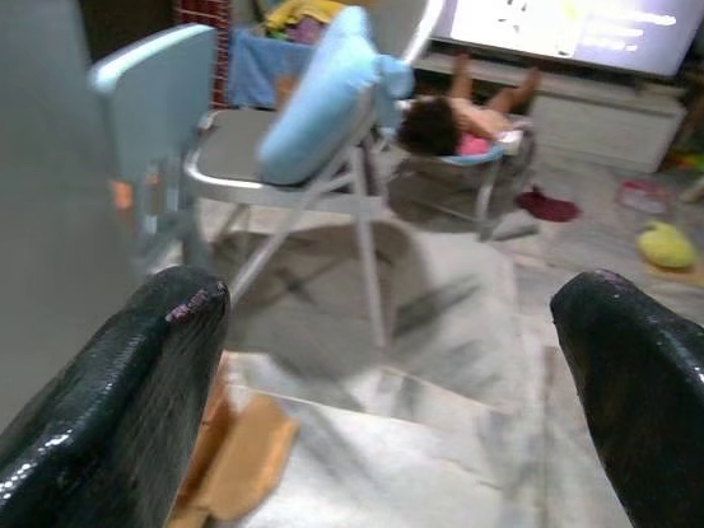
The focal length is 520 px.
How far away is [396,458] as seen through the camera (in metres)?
0.954

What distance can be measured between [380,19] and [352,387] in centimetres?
74.7

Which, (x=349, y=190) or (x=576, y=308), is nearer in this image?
(x=576, y=308)

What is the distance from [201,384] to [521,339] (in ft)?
4.134

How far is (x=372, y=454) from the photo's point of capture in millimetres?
955

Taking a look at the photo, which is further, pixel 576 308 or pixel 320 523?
pixel 320 523

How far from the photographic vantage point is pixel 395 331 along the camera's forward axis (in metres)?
1.221

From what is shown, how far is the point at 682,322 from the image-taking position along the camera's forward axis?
75 mm

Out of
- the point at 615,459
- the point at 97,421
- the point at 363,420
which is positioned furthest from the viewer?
the point at 363,420

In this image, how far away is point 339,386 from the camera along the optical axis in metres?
1.070

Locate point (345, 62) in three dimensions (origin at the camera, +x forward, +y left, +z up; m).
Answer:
(0.821, 0.010, 0.321)

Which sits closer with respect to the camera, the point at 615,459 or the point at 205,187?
the point at 615,459

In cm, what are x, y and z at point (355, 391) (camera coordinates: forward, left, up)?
(106.7, -0.8, -26.5)

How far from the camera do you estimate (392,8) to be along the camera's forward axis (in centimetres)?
98.6

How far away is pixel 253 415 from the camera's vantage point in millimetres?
914

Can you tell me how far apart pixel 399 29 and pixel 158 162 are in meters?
0.474

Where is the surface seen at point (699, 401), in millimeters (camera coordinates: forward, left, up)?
(64, -44, -17)

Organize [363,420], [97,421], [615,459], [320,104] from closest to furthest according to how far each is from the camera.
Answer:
[97,421], [615,459], [320,104], [363,420]

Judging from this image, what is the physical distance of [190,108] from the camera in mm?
937

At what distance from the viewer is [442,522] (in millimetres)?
873

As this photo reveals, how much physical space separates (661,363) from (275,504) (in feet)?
2.956

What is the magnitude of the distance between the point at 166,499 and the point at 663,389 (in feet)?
0.242

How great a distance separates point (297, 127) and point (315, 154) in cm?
5.1
